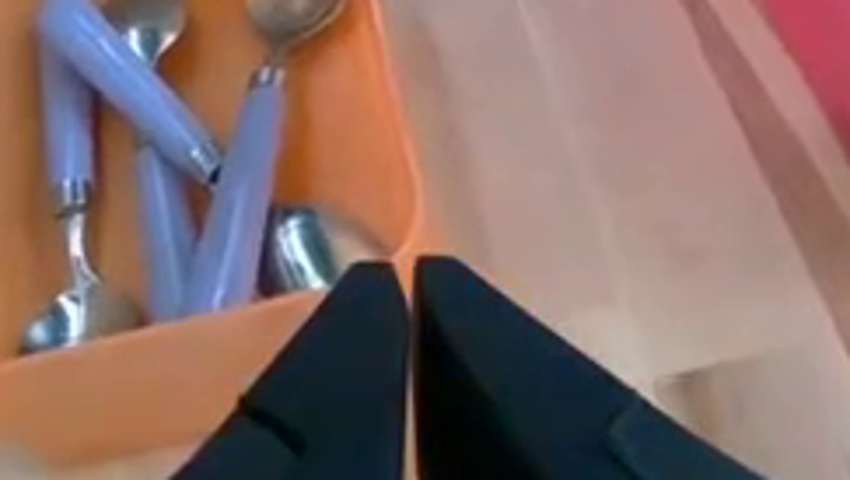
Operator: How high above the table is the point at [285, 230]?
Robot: about 18mm
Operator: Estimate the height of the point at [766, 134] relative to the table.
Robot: about 0mm
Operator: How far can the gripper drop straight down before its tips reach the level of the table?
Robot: about 162mm
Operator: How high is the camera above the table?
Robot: about 259mm
